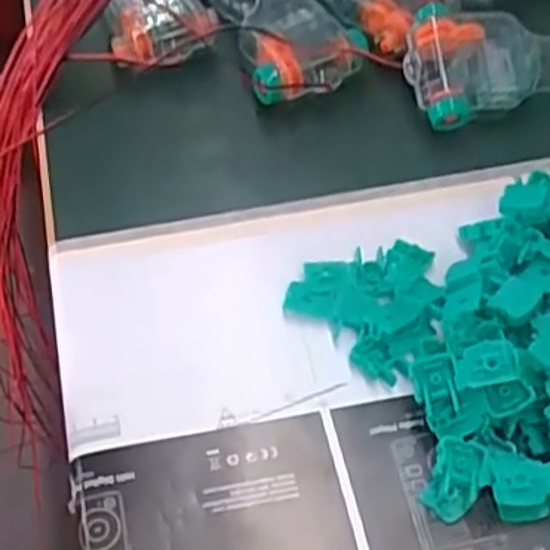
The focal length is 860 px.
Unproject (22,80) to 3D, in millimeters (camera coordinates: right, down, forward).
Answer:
(-150, -114, 515)

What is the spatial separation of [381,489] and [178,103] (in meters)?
0.256

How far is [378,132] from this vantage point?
48.8 cm

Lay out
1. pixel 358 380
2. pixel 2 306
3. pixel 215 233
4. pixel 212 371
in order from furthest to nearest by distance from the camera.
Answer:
pixel 2 306
pixel 212 371
pixel 215 233
pixel 358 380

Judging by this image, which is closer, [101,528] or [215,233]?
[101,528]

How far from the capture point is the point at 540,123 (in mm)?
483

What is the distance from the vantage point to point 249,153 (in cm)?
50.4

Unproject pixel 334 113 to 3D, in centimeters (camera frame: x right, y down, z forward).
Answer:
(3.3, -9.0, 50.0)

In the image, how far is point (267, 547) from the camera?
13.22 inches

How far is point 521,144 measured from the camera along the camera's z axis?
1.568ft

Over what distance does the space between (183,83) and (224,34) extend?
3.6 centimetres

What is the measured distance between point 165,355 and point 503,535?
0.217 metres

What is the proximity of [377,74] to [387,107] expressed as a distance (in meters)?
0.019

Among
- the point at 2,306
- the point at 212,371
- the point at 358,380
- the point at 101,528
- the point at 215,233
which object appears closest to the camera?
the point at 101,528

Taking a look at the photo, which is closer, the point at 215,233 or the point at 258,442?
the point at 258,442

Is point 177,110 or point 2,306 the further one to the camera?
point 2,306

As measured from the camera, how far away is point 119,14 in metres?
0.492

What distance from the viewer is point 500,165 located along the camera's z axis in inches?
18.36

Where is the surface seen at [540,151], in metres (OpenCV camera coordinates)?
(0.140, -0.064, 0.474)

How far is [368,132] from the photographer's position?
49.1 cm

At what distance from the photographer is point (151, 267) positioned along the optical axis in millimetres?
444

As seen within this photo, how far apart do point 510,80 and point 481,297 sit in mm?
142

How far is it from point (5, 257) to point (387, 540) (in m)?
0.352
